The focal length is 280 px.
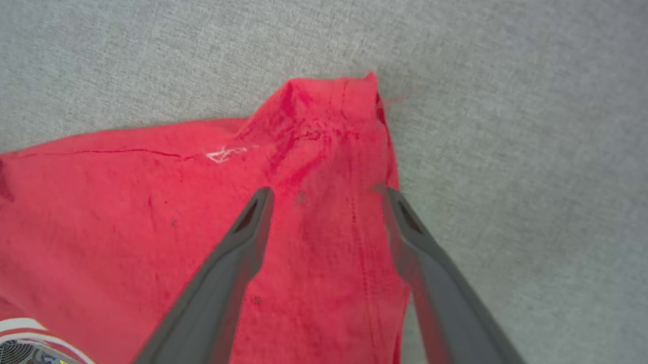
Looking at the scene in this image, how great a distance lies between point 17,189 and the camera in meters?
0.144

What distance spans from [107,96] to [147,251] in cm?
8.3

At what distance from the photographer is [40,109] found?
0.465 ft

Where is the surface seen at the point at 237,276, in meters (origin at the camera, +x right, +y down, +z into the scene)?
(-0.023, 0.025, 0.073)

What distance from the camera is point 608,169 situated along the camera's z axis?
0.129 metres

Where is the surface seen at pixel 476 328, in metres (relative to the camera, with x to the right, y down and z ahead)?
(0.034, 0.033, 0.061)

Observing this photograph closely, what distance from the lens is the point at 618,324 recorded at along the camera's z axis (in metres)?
0.146

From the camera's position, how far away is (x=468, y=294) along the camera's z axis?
0.068 m

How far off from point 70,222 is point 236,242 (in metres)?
0.129

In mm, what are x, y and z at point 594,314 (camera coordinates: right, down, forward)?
(149, 73, 145)

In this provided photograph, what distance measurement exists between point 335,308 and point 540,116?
13.5 centimetres

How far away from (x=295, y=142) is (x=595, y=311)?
0.186m

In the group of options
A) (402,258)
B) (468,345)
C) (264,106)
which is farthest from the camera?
(264,106)

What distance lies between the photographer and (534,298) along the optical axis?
0.145m

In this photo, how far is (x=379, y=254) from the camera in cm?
13.6

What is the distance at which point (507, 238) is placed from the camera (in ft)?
0.454

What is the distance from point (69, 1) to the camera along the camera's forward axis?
129mm

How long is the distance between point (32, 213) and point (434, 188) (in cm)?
21.6

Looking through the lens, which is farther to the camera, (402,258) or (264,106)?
(264,106)

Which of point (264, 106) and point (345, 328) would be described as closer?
point (264, 106)

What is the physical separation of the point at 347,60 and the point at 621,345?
223 millimetres

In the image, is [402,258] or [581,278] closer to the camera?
[402,258]

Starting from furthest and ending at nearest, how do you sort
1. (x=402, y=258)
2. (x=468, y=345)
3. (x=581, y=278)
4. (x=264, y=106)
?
(x=581, y=278)
(x=264, y=106)
(x=402, y=258)
(x=468, y=345)
